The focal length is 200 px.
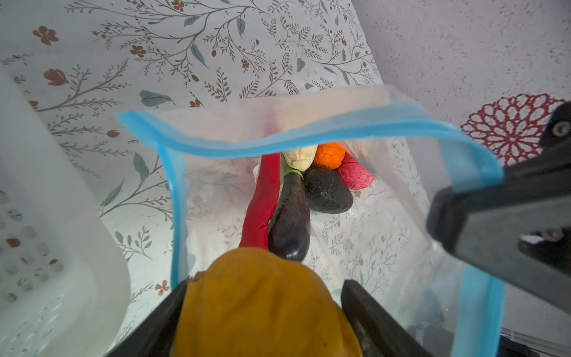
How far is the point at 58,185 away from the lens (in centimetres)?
10.1

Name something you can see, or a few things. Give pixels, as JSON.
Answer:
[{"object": "potato", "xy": [256, 315]}]

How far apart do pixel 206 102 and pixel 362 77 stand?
0.391 meters

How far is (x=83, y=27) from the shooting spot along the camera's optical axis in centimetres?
20.7

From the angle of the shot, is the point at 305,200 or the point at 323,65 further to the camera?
the point at 323,65

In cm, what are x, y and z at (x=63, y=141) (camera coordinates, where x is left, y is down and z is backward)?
(18.8, -3.0, -18.3)

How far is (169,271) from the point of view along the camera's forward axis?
0.677 ft

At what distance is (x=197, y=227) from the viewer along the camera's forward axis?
8.97 inches

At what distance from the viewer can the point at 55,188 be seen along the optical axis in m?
0.100

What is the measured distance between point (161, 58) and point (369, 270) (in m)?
0.446

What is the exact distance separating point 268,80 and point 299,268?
0.973 feet

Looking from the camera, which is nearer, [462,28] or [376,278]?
[376,278]

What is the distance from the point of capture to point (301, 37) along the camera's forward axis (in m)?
0.382

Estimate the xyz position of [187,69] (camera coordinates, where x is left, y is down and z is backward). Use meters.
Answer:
(0.103, -0.128, -0.256)

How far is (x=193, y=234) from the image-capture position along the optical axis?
22.4 centimetres

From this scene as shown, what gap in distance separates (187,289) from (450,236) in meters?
0.091

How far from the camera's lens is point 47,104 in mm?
182

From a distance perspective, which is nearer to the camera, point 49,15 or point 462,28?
point 49,15
